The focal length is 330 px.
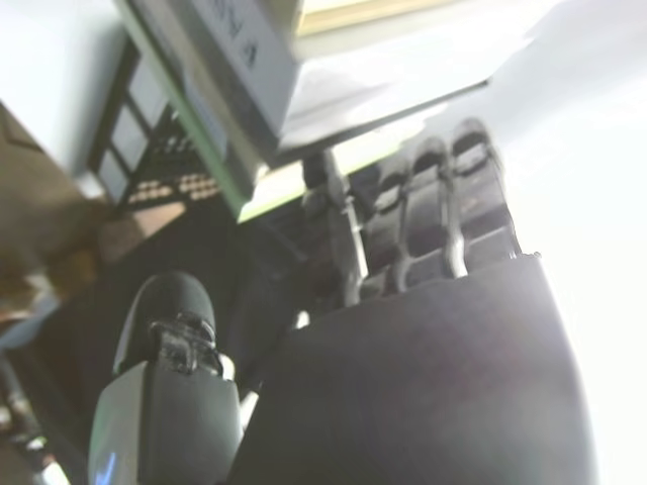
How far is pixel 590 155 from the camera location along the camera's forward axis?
1.057 feet

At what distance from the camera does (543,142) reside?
350mm

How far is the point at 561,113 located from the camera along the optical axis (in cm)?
32.7

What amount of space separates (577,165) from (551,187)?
0.033m

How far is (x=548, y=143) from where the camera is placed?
345 mm

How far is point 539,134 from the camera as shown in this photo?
34.9 centimetres

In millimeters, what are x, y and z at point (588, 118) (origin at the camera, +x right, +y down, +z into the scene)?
(230, -132, 312)

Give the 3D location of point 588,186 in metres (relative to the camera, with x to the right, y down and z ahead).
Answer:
(0.245, -0.072, 0.333)

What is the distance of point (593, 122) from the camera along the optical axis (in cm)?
31.1

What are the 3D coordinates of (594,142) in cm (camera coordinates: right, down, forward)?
(23.8, -11.0, 31.5)

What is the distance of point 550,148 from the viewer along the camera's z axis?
34.6 cm

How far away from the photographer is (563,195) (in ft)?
1.163

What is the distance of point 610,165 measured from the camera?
1.023 ft
